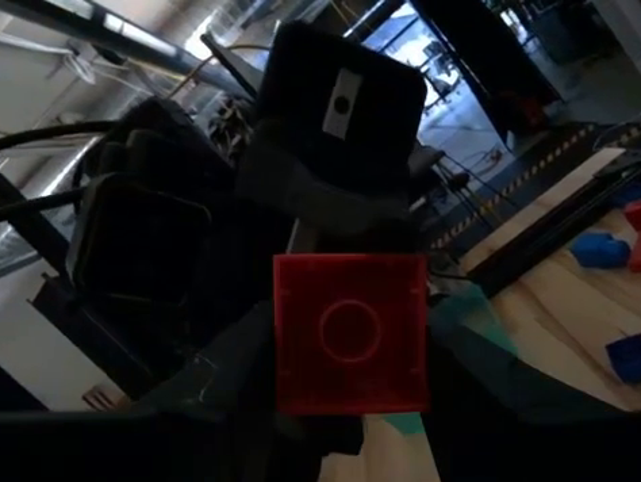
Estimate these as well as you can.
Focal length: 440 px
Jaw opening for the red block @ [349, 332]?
~31 millimeters.
